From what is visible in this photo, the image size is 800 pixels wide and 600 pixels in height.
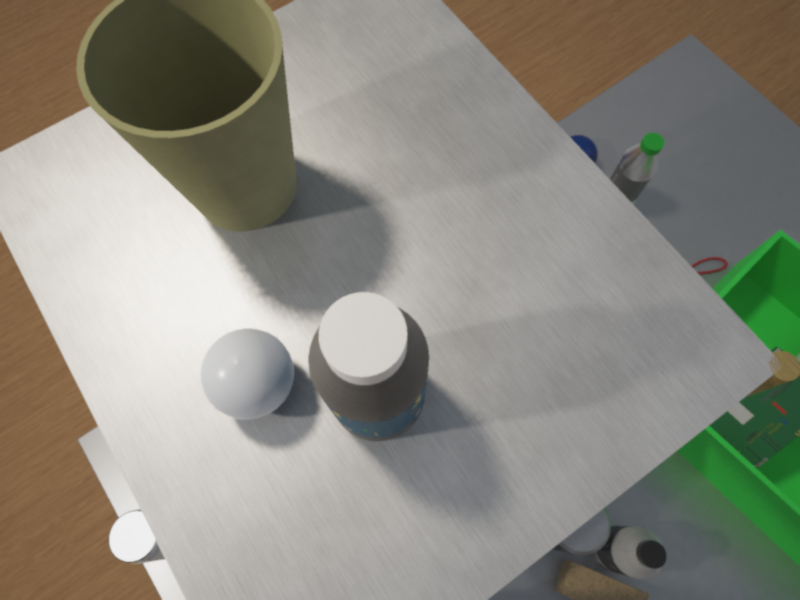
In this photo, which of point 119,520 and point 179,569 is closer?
point 179,569

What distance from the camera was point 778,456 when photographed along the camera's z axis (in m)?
0.843

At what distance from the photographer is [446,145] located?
1.145 ft

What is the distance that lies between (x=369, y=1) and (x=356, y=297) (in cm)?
26.5

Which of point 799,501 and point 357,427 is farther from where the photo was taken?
point 799,501

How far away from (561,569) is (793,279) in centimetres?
53.5

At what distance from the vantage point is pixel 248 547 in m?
0.275

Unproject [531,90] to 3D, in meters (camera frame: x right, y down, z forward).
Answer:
(0.466, -0.742, 2.112)

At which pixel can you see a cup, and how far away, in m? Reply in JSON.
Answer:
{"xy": [193, 87], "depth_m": 0.304}

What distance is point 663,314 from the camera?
1.021 ft

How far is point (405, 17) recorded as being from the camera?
0.383 meters

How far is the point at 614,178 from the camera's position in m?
0.930

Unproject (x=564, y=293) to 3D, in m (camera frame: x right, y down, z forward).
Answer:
(0.087, -0.003, 0.316)

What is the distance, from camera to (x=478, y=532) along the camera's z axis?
0.276 m

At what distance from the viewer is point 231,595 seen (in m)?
0.268

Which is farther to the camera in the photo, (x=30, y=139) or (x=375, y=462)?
(x=30, y=139)

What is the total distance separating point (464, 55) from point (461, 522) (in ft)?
0.895

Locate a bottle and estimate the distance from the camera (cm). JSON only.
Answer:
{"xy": [632, 552], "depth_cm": 69.7}

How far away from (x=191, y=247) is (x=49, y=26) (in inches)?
97.44
